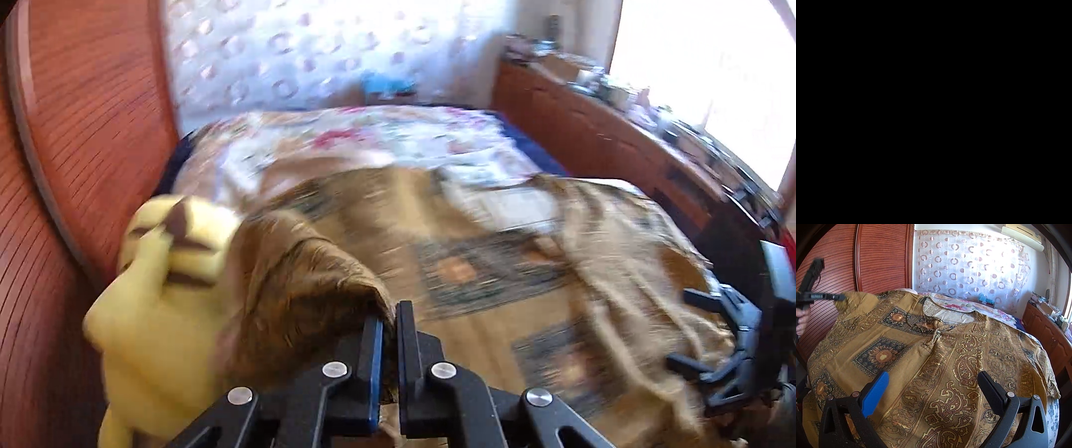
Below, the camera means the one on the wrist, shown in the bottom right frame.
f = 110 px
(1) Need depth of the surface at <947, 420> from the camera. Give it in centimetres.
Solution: 11.0 centimetres
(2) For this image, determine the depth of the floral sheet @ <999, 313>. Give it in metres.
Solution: 1.122 metres
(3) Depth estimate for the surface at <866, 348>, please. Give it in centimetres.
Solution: 21.1 centimetres
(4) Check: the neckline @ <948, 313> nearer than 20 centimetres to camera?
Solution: no
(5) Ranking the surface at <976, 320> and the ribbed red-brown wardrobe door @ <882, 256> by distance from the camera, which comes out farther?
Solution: the ribbed red-brown wardrobe door @ <882, 256>
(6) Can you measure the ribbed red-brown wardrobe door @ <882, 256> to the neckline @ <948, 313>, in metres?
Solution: 0.931 metres
